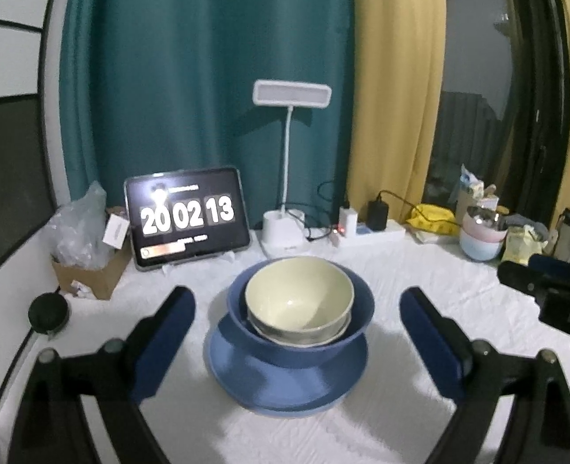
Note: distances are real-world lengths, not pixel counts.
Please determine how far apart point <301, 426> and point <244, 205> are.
Roughly 0.435 meters
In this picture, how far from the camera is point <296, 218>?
Roughly 0.580 meters
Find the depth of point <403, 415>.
Roughly 0.239 meters
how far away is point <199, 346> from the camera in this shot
Roughly 0.337 meters
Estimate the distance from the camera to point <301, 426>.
Roughly 0.239 meters
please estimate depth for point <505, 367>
Roughly 0.055 meters
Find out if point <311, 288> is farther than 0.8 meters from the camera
No
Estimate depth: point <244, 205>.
Roughly 0.568 meters
